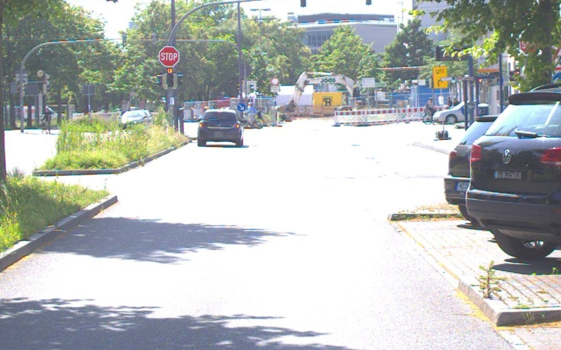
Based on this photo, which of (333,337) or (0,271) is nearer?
(333,337)

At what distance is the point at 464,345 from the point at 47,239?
7964 mm

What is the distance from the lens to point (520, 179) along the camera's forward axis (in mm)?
16147

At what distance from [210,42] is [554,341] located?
64.9 metres

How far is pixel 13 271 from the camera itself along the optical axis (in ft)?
52.1

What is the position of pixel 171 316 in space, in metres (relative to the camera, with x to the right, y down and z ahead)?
(-0.80, 1.03, 12.92)

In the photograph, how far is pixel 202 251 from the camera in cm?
1875

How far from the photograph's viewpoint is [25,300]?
13.9 meters

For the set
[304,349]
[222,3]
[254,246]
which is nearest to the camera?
[304,349]

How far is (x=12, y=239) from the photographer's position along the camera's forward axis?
17.3m

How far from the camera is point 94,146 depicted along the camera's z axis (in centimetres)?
4255

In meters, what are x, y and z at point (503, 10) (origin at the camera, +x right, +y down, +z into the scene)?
(3.27, -2.39, 25.54)

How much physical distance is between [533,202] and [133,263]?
400cm

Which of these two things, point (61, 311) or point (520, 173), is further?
point (520, 173)

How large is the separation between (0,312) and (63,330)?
122 centimetres

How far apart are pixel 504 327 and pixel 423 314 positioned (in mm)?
1025

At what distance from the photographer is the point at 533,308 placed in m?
12.3

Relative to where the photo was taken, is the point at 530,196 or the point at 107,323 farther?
the point at 530,196

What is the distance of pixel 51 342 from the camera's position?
1162 centimetres

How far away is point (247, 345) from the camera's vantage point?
37.1 feet

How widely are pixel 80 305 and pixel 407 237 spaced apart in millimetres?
7184

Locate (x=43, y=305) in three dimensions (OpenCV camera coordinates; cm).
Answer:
(-184, 101, 1363)

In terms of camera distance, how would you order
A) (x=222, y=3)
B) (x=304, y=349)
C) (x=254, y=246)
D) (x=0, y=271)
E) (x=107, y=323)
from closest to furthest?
(x=304, y=349), (x=107, y=323), (x=0, y=271), (x=254, y=246), (x=222, y=3)
